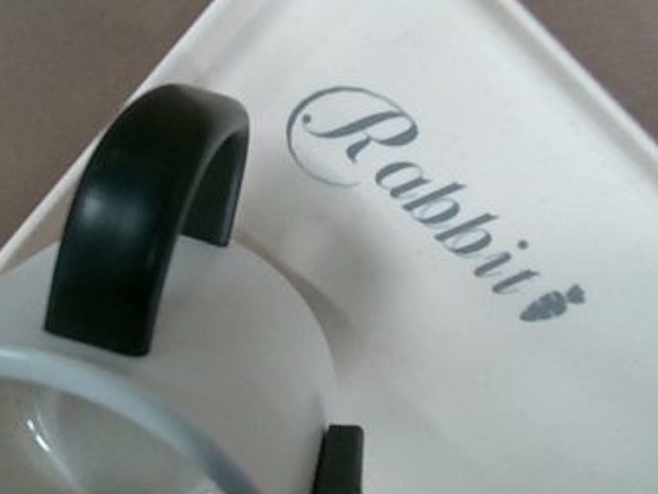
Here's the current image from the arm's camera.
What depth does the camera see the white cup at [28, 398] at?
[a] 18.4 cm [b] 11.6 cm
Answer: [a] 18.4 cm
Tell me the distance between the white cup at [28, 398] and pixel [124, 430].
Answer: 2.4 cm
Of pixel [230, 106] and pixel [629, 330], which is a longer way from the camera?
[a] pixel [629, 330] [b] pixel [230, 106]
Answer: [a] pixel [629, 330]
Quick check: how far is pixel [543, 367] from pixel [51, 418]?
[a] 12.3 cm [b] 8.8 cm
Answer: [a] 12.3 cm
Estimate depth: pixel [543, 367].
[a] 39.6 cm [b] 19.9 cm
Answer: [b] 19.9 cm
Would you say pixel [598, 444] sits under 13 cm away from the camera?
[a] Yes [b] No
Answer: [b] No
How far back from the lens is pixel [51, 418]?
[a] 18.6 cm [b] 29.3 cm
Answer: [a] 18.6 cm
